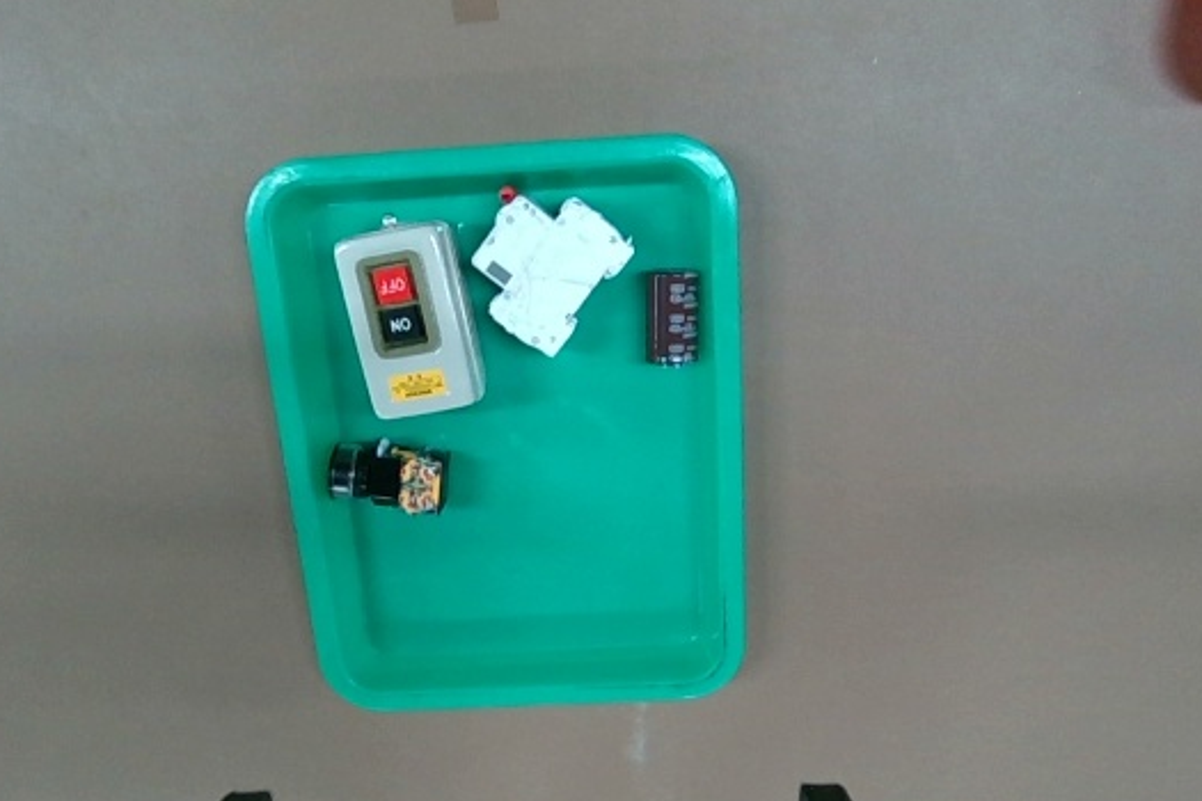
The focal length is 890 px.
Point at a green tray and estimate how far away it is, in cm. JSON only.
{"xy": [578, 573], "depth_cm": 55.9}
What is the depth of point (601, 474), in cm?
53.9
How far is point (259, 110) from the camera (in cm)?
48.2
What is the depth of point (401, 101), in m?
0.478
